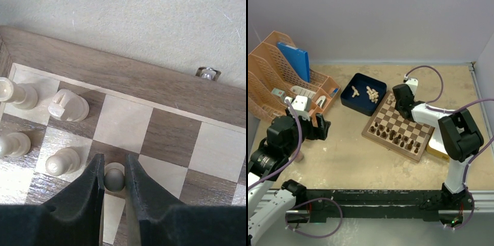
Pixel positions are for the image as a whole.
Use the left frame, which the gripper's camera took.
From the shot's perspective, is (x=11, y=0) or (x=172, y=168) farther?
(x=11, y=0)

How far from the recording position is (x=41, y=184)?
164mm

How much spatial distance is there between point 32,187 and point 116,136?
0.204 feet

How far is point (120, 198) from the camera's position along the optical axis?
16.1 cm

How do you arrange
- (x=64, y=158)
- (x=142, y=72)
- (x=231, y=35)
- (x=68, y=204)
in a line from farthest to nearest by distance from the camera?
1. (x=231, y=35)
2. (x=142, y=72)
3. (x=64, y=158)
4. (x=68, y=204)

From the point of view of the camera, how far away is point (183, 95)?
0.16 meters

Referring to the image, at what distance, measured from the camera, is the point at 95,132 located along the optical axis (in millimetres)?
163

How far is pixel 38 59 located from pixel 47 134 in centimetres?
4.9

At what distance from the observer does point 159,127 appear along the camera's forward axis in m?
0.16

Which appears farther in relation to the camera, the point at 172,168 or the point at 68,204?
the point at 172,168

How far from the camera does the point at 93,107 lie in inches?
6.47

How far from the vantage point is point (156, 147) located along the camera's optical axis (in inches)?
6.34

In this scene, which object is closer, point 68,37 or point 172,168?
point 172,168

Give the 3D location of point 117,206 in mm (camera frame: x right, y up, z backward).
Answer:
(-3, -52, -160)

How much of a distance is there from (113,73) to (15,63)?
6.4 cm

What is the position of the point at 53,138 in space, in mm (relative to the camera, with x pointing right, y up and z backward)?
(-44, -10, -165)

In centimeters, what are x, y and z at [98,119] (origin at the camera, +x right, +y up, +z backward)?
(-1.5, 0.2, -16.4)

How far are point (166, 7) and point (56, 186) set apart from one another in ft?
0.48

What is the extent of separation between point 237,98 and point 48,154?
0.12 m

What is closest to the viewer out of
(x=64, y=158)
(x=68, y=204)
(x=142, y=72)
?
(x=68, y=204)

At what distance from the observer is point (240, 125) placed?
159 mm

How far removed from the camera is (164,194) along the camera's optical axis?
0.09 m

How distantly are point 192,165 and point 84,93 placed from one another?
3.14 inches
